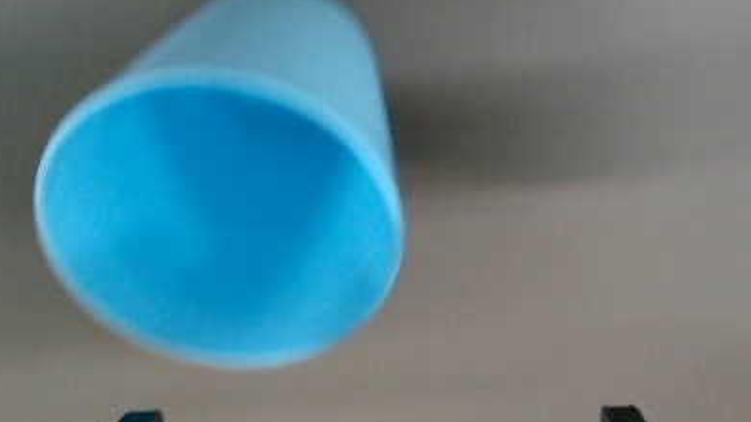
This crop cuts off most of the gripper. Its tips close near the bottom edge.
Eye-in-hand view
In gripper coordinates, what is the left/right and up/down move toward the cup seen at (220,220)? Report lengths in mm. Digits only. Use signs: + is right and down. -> (-48, -35)
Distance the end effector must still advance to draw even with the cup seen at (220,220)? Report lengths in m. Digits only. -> 0.045
